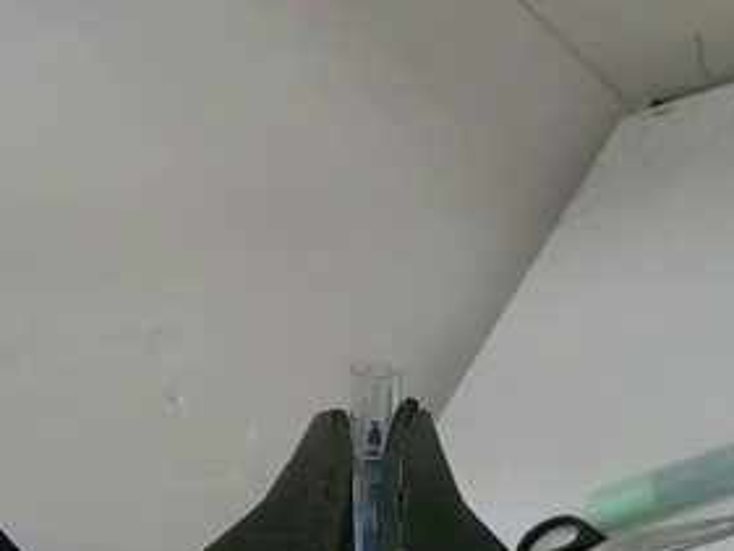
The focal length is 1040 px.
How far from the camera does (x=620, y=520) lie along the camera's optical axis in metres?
0.547

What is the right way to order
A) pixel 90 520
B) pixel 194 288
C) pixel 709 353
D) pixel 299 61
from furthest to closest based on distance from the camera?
pixel 299 61
pixel 194 288
pixel 90 520
pixel 709 353

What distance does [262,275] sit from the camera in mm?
801

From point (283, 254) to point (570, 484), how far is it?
0.303 meters

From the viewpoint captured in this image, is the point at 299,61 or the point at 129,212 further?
the point at 299,61

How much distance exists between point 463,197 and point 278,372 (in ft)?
0.729

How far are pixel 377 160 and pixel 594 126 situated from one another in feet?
0.739

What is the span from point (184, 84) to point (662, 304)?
1.275 ft

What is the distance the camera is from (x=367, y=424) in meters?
0.137

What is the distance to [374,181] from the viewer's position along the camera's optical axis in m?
0.848

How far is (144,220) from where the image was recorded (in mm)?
768

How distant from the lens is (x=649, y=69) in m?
0.896

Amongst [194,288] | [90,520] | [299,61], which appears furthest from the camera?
[299,61]

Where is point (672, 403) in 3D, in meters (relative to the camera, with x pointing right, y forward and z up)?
(0.179, 0.592, -0.075)

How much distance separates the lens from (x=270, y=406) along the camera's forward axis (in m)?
0.791

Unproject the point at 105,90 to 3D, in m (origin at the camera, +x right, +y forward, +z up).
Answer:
(-0.190, 0.767, 0.135)

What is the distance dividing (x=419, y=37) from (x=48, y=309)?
0.378 m

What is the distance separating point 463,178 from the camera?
2.893 ft

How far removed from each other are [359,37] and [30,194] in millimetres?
293

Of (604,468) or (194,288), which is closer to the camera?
(604,468)

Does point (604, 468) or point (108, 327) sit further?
point (108, 327)

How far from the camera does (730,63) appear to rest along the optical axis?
2.736 feet

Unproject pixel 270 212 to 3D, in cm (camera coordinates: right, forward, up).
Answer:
(-7.4, 80.8, 4.8)
